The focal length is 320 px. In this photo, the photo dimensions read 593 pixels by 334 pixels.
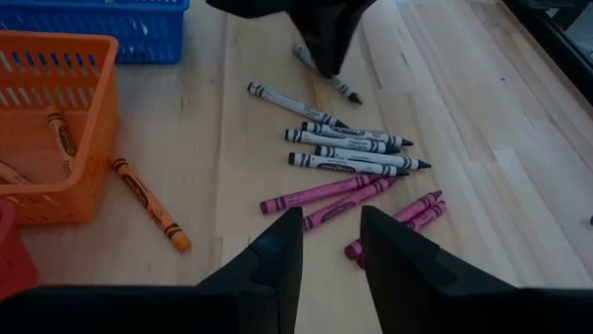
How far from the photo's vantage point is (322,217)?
0.212 metres

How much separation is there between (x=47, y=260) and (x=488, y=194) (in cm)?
29.7

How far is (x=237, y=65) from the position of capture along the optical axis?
0.293 meters

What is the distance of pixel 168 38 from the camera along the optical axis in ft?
0.838

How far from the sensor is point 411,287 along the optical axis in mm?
67

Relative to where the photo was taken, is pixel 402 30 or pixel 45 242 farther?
pixel 402 30

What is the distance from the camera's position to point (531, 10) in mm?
419

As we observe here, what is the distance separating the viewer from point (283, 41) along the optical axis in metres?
0.324

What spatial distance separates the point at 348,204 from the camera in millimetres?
221

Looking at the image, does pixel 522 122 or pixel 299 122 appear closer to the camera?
pixel 299 122

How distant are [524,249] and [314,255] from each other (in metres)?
0.154

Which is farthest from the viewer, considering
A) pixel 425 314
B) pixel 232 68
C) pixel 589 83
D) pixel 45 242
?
pixel 589 83

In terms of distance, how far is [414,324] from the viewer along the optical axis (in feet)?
0.217

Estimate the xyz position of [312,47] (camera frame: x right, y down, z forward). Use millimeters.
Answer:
(13, -100, 269)

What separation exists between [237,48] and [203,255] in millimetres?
202

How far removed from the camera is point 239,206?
21.3 cm

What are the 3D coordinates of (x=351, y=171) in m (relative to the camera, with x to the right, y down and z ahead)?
(0.041, 0.003, 0.240)

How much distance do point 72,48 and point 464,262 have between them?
0.788ft

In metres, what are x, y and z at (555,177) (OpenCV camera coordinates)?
(0.223, 0.009, 0.273)

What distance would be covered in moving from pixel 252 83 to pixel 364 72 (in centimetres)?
11.4

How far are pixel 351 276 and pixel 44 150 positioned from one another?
0.699ft

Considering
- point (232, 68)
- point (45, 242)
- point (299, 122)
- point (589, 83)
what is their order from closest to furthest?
point (45, 242) < point (299, 122) < point (232, 68) < point (589, 83)

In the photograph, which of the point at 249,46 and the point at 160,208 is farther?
the point at 249,46
